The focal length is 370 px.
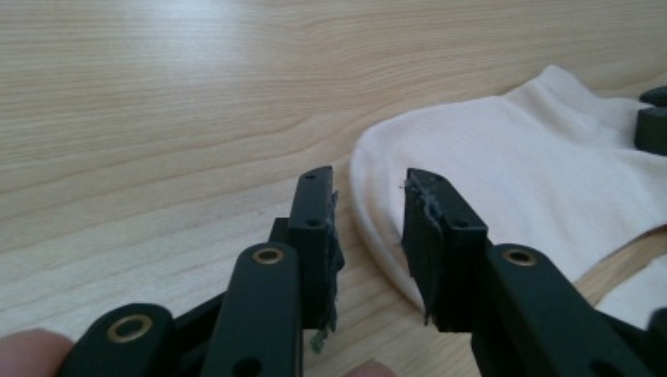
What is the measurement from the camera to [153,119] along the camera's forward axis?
4.59 inches

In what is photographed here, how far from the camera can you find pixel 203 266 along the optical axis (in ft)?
0.322

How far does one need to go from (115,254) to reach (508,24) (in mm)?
236

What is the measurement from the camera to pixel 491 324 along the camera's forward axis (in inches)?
2.64

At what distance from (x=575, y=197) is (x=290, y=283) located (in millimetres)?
138

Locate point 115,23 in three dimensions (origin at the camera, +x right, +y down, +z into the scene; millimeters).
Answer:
(-78, -59, 132)

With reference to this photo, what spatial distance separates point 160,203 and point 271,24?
9.3cm

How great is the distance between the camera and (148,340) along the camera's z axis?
5.5cm

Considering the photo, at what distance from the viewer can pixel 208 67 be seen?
0.440ft

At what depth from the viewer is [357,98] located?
15.0 centimetres

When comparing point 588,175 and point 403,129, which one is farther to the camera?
point 588,175

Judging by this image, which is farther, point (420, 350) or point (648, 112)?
point (648, 112)

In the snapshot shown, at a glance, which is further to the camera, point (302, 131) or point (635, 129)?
point (635, 129)

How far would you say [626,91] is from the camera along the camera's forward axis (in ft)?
0.737

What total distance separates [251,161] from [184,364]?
0.070 metres

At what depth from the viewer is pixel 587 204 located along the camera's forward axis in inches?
5.93

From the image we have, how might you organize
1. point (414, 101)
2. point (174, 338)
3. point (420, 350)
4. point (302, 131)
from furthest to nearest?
point (414, 101) > point (302, 131) > point (420, 350) > point (174, 338)

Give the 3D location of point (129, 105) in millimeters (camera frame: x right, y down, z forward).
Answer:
(-65, -26, 117)

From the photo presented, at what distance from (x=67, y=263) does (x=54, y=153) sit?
0.109 feet

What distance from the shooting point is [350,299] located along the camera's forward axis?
10.6cm

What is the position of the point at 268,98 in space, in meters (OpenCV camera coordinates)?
(-0.024, -0.033, 0.135)

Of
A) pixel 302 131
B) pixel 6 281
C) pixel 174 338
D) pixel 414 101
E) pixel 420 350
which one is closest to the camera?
pixel 174 338

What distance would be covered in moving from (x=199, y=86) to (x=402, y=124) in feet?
0.241
